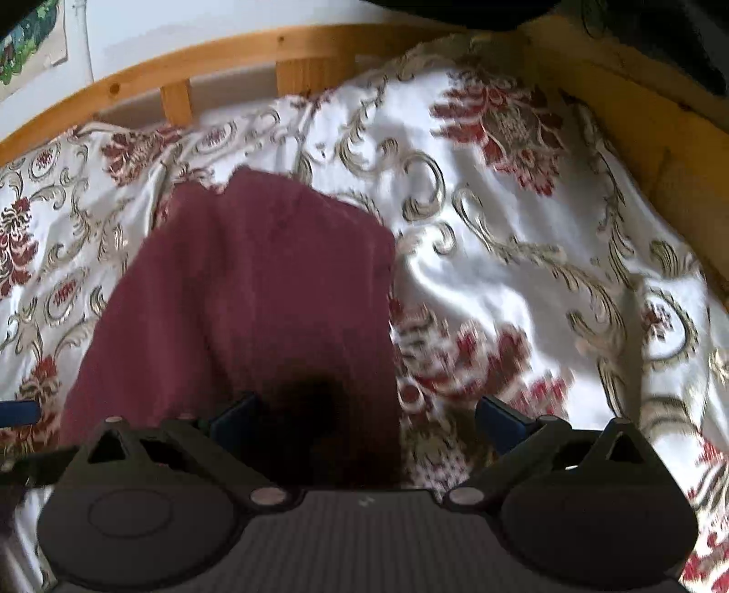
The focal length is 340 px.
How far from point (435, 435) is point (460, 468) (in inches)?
0.96

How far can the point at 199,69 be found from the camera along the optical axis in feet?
1.17

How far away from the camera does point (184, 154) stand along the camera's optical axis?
0.37m

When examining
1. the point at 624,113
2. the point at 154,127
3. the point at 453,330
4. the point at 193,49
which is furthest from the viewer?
the point at 154,127

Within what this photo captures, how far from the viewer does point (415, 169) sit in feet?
0.88

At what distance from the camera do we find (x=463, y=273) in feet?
0.74

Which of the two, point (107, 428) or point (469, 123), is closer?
point (107, 428)

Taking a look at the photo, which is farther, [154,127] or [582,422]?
[154,127]

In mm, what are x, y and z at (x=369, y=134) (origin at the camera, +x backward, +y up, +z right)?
(-317, 190, 0)

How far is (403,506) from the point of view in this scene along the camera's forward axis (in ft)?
0.18

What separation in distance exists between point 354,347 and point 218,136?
0.38 meters

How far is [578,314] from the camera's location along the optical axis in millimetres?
198

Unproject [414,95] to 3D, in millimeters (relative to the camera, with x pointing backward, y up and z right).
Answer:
(-305, 237, 49)

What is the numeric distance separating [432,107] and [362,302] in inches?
8.64

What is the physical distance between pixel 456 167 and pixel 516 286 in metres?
0.12

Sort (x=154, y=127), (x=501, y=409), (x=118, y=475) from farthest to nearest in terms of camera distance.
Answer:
1. (x=154, y=127)
2. (x=501, y=409)
3. (x=118, y=475)

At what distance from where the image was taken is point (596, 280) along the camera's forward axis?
21.8 centimetres

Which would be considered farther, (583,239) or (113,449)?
(583,239)

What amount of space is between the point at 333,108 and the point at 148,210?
0.24 m

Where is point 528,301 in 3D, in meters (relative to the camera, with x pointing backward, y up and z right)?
(-0.196, 0.010, 0.100)

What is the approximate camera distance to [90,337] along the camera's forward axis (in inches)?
9.17

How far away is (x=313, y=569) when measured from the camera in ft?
0.12

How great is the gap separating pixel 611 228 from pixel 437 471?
254 millimetres
